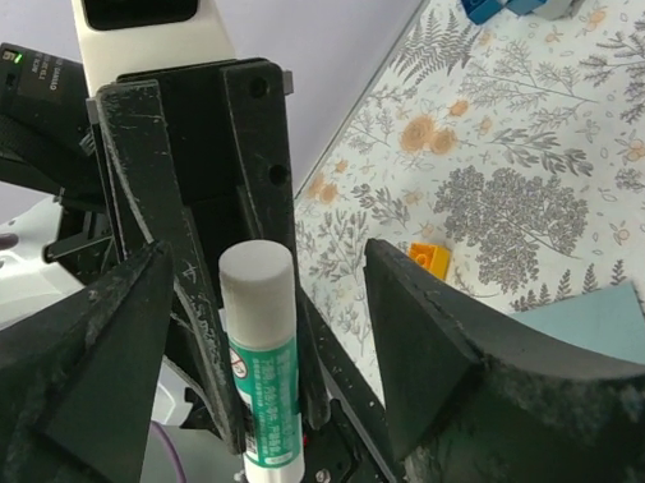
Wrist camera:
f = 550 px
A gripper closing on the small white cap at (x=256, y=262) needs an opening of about two centimetres.
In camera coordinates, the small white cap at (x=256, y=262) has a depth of fourteen centimetres.
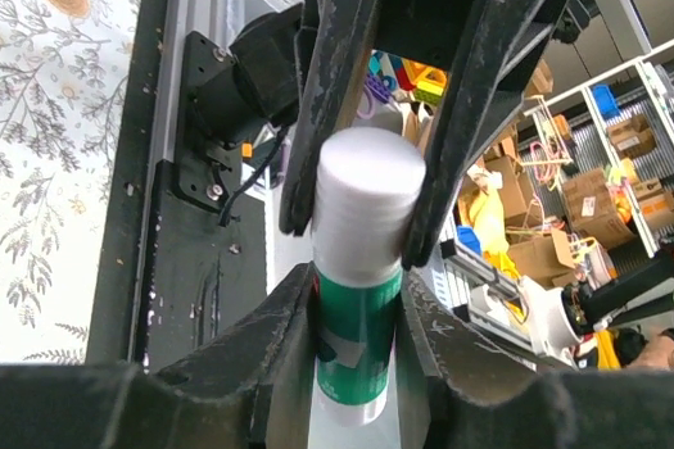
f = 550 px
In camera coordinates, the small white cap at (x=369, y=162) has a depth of ten centimetres.
